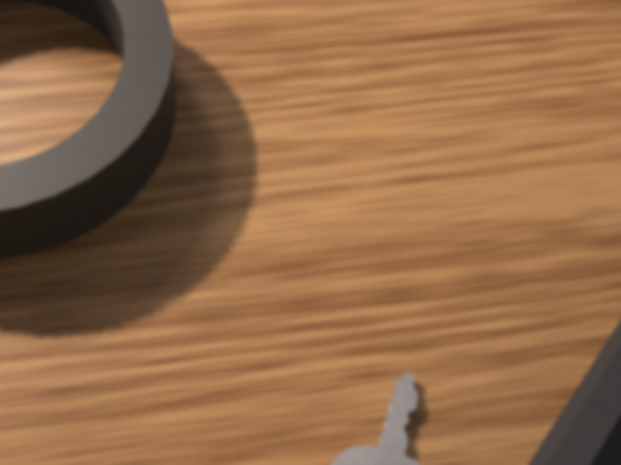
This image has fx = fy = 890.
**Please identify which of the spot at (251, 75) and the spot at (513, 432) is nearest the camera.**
The spot at (513, 432).

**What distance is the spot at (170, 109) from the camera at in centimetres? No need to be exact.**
24 centimetres.

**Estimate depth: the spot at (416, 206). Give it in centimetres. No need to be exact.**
25 centimetres.

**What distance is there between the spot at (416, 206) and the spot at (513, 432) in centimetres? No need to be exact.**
7 centimetres.

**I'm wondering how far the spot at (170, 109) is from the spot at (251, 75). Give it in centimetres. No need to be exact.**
3 centimetres.

